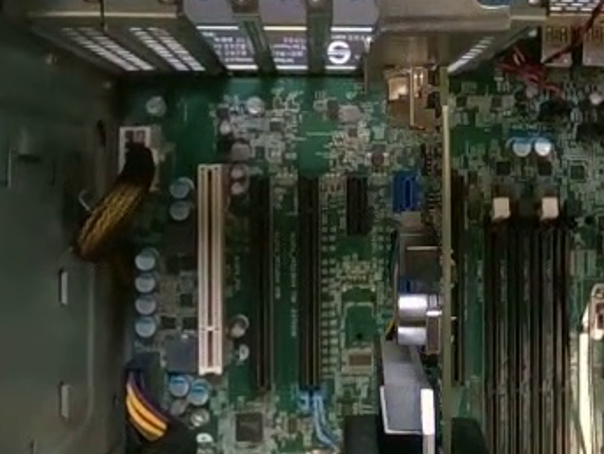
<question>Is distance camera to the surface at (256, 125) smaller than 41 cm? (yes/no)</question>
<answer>yes</answer>
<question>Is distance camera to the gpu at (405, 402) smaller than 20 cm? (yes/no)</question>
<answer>yes</answer>
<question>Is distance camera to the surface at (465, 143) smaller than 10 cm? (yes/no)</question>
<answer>no</answer>
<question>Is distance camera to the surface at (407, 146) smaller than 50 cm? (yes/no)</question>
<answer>yes</answer>
